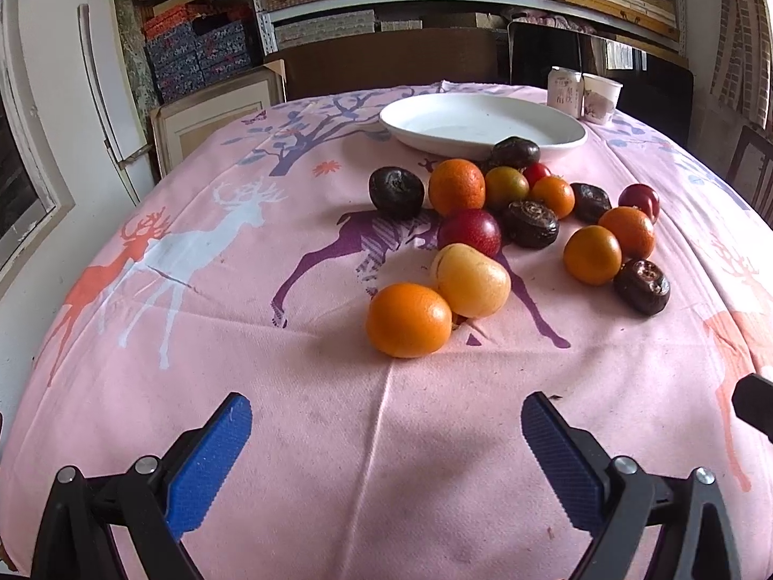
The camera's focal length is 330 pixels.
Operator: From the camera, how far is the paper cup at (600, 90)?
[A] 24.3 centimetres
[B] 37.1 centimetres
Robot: B
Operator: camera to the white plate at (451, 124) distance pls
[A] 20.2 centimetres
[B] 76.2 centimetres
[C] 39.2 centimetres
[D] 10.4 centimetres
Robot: C
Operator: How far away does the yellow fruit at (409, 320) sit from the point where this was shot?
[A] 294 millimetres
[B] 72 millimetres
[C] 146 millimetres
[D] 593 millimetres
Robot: C
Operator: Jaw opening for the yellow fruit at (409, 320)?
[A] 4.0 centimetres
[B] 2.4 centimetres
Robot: A
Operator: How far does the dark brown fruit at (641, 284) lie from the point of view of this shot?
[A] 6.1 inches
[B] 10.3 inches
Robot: A
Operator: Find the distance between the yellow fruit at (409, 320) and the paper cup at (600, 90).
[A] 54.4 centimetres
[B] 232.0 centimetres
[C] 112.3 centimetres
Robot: A
